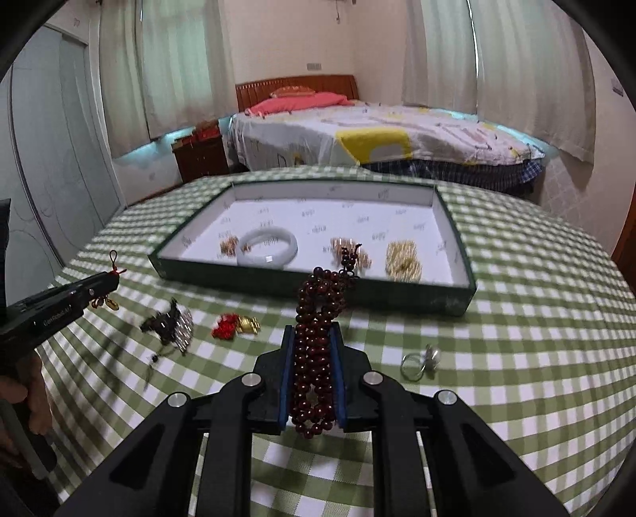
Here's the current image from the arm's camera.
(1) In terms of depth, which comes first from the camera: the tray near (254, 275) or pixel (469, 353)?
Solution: pixel (469, 353)
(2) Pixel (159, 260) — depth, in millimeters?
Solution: 234 mm
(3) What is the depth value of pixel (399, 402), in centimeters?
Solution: 6.2 cm
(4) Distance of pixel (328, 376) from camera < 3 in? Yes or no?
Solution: no
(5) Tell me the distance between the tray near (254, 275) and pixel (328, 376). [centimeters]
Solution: 12.5 cm
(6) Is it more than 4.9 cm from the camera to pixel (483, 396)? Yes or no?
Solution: yes
